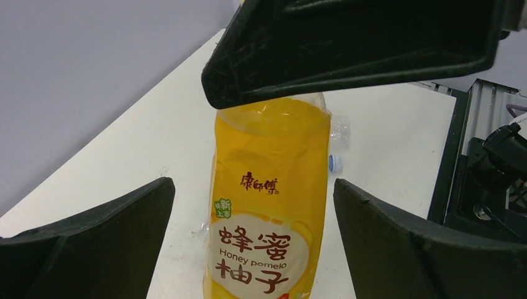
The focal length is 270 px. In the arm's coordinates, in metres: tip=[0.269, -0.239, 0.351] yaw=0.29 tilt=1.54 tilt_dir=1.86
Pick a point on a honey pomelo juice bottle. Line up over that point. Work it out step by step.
Honey pomelo juice bottle: pixel (270, 205)
Spot straight below the gripper: (252, 183)
Error right in the image ≈ 0.010 m
Error up in the image ≈ -0.030 m
Image right, in the arm's axes = (cos(yaw), sin(yaw)) = (cos(0.29), sin(0.29)) = (0.958, 0.286)
Image up, in the arm's axes = (-sin(yaw), cos(yaw)) = (-0.286, 0.958)
Move = error right * image right + error up * image up = 0.010 * (0.958, 0.286) + (-0.030) * (-0.286, 0.958) = (0.018, -0.026) m
New position = tip + move = (0.269, -0.239) + (0.018, -0.026) = (0.287, -0.265) m
Length of the move = sqrt(0.018^2 + (-0.026)^2) = 0.032 m
Lined up before the move (within 0.02 m)? 0.032 >= 0.02, so no
